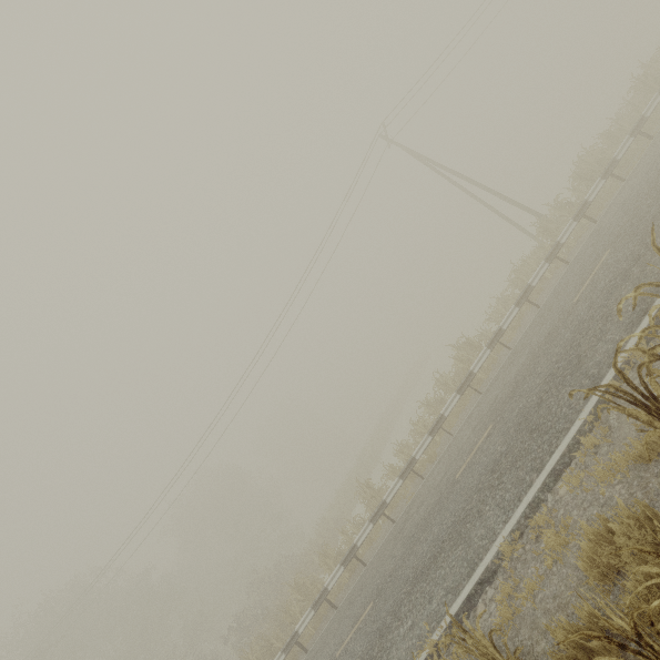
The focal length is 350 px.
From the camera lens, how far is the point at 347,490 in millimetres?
31130

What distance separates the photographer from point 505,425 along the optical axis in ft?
29.1

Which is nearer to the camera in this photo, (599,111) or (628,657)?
(628,657)

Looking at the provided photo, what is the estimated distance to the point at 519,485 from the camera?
21.8 feet

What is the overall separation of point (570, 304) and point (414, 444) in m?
10.5

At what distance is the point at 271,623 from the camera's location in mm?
20255

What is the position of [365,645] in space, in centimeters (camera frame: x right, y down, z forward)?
(84, 746, 843)

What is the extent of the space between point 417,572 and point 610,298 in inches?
300

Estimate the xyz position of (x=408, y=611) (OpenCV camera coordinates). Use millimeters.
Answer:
(1660, 5958, 7518)

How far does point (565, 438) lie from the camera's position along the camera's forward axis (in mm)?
6264

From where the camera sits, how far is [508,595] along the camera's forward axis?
5.36 metres

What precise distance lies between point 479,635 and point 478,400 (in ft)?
32.0

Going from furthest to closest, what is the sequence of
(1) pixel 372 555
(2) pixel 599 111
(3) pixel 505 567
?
1. (2) pixel 599 111
2. (1) pixel 372 555
3. (3) pixel 505 567

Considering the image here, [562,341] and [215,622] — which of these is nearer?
[562,341]

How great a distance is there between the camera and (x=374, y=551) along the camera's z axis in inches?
558

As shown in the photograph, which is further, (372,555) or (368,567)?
(372,555)

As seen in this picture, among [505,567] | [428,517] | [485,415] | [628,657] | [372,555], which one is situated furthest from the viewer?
[372,555]
